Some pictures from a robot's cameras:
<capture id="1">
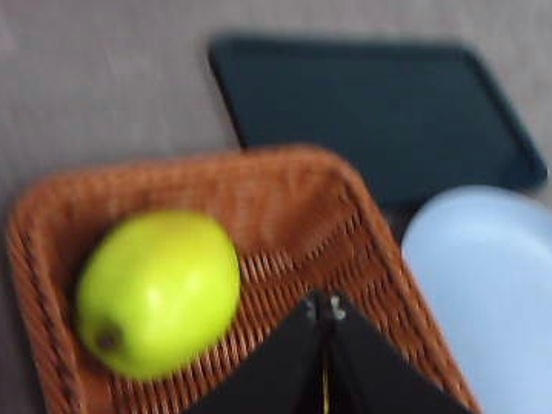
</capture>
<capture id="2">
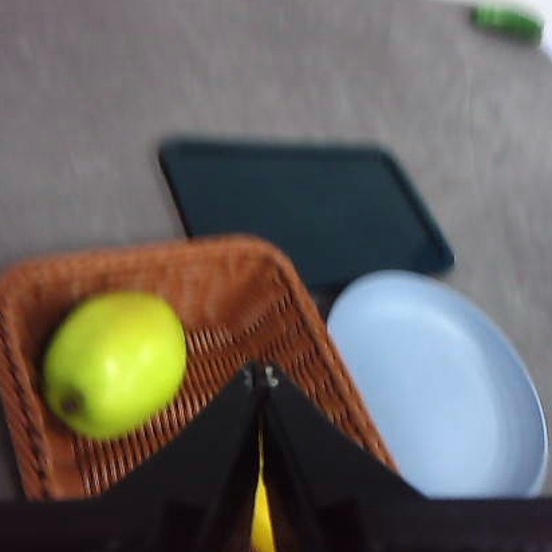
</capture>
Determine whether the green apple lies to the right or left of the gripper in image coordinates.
Left
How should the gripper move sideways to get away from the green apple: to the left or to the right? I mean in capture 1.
Right
